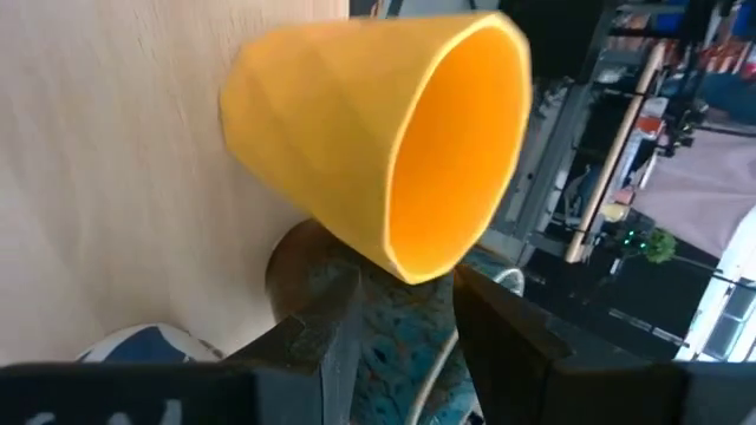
(1) If a horizontal line sweeps up the photo from its bottom edge, which would it touch first, the orange mug at [354, 131] or the dark mug at [396, 300]?
Solution: The dark mug
(2) If you index the photo as a matrix with rows counted from the top, does the dark mug at [396, 300] sit in an earlier row than the orange mug at [354, 131]?
Solution: No
